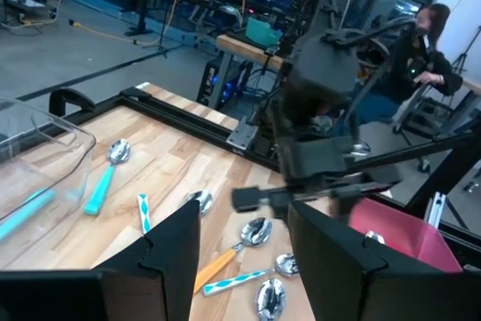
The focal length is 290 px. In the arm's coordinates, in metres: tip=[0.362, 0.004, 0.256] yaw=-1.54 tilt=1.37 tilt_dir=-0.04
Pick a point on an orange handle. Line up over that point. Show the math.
Orange handle: at (208, 272)
Going straight down, the gripper lands: below the image
Error right in the image ≈ 0.057 m
Error up in the image ≈ 0.171 m
Image right, in the arm's axes = (cos(yaw), sin(yaw)) = (cos(-1.54), sin(-1.54)) = (0.031, -1.000)
Image up, in the arm's axes = (-sin(yaw), cos(yaw)) = (1.000, 0.031)
Move = error right × image right + error up × image up = 0.057 × (0.031, -1.000) + 0.171 × (1.000, 0.031) = (0.173, -0.052) m
Target = tip + move = (0.362, 0.004) + (0.173, -0.052) = (0.535, -0.048) m
Distance to move = √(0.173² + (-0.052)²) = 0.181 m
Already lined up (within 0.02 m)? 0.181 ≥ 0.02, so no
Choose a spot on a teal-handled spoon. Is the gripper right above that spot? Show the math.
Teal-handled spoon: at (42, 197)
Going straight down, the gripper lands: below the image
Error right in the image ≈ -0.196 m
Error up in the image ≈ 0.243 m
Image right, in the arm's axes = (cos(yaw), sin(yaw)) = (cos(-1.54), sin(-1.54)) = (0.031, -1.000)
Image up, in the arm's axes = (-sin(yaw), cos(yaw)) = (1.000, 0.031)
Move = error right × image right + error up × image up = -0.196 × (0.031, -1.000) + 0.243 × (1.000, 0.031) = (0.237, 0.204) m
Target = tip + move = (0.362, 0.004) + (0.237, 0.204) = (0.599, 0.208) m
Distance to move = √(0.237² + 0.204²) = 0.313 m
Lined up (within 0.02 m)? 0.313 ≥ 0.02, so no
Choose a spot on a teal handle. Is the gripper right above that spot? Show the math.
Teal handle: at (95, 201)
Going straight down, the gripper lands: below the image
Error right in the image ≈ -0.121 m
Error up in the image ≈ 0.249 m
Image right, in the arm's axes = (cos(yaw), sin(yaw)) = (cos(-1.54), sin(-1.54)) = (0.031, -1.000)
Image up, in the arm's axes = (-sin(yaw), cos(yaw)) = (1.000, 0.031)
Move = error right × image right + error up × image up = -0.121 × (0.031, -1.000) + 0.249 × (1.000, 0.031) = (0.245, 0.129) m
Target = tip + move = (0.362, 0.004) + (0.245, 0.129) = (0.607, 0.133) m
Distance to move = √(0.245² + 0.129²) = 0.277 m
Lined up (within 0.02 m)? 0.277 ≥ 0.02, so no
